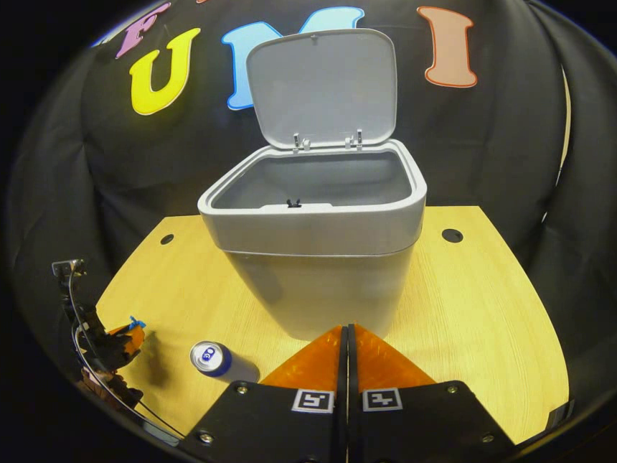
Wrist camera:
Is the spot at pixel 270,80 more distant from the camera than 100 millimeters?
1: Yes 2: No
=> 1
Which is further into the scene, the can located at 212,359 or the grey bin located at 323,238?
1: the can 2: the grey bin
=> 1
The spot at pixel 295,379 and the spot at pixel 465,229: how much farther off is the second one?
1: 615 millimeters 2: 236 millimeters 3: 381 millimeters
=> 3
Estimate how far from the lens the spot at pixel 406,69 is.
1: 172 millimeters 2: 358 millimeters
=> 2
The grey bin located at 323,238 from the spot at pixel 191,141, distance?
1: 862 millimeters 2: 602 millimeters
=> 2
What's the distance to the spot at pixel 225,378 from the camera position?
1: 50 millimeters 2: 213 millimeters 3: 103 millimeters
=> 2
